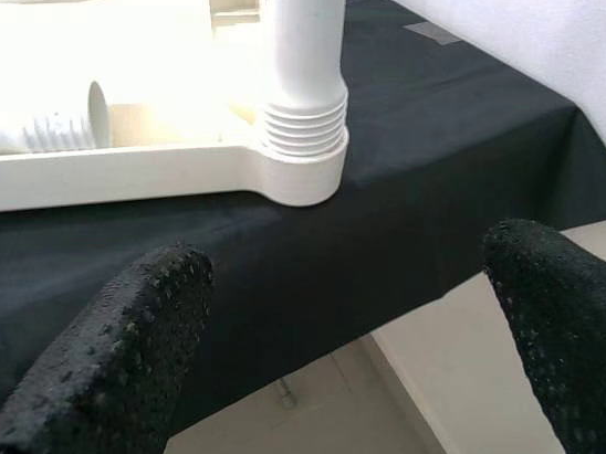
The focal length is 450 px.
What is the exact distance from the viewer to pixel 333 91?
23.8 cm

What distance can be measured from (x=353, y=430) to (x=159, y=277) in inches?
33.63

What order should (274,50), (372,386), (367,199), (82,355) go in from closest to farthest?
(82,355) < (274,50) < (367,199) < (372,386)

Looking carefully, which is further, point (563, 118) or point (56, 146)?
point (563, 118)

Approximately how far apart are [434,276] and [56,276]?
0.799 ft

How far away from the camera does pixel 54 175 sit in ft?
0.763

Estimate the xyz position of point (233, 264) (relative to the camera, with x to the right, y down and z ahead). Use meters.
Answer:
(-0.035, 0.020, 0.236)

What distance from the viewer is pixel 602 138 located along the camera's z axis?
36.3 centimetres

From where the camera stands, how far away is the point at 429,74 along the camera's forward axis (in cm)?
38.2

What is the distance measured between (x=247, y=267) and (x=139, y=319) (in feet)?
0.562

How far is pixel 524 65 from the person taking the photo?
41.4 cm

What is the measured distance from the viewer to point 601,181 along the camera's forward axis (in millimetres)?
354

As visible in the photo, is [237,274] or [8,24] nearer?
[237,274]

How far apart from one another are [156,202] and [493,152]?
9.02 inches

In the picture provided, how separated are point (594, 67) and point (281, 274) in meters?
0.314

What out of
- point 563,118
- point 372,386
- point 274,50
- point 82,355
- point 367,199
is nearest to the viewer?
point 82,355

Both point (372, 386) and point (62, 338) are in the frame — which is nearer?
point (62, 338)

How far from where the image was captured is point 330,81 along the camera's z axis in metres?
0.233

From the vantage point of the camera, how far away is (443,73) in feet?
1.262

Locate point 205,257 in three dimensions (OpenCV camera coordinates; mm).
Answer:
(-21, 7, 100)

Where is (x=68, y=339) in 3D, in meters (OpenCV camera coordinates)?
(-0.033, 0.016, 0.065)

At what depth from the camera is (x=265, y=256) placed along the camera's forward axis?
244 millimetres

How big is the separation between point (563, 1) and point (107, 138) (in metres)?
0.377
